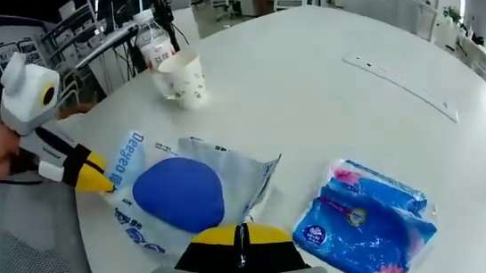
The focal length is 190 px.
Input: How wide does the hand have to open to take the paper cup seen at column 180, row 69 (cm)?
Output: 5.1cm.
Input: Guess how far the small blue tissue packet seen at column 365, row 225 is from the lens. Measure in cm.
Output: 12.7cm.
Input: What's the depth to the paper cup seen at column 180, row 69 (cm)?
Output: 24.5cm.
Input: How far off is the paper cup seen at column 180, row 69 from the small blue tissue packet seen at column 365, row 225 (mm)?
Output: 287mm.
